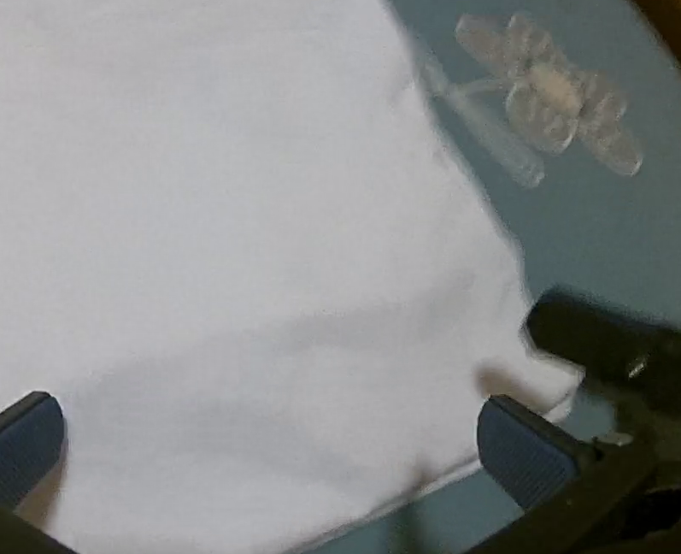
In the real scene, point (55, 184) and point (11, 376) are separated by 2.6 inches, point to point.
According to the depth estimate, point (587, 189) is 14.6 inches from the camera.
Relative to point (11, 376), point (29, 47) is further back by 2.1 inches.
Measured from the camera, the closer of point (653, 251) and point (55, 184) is point (55, 184).
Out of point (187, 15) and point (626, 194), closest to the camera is point (187, 15).
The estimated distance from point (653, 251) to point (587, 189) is 2.5 inches.
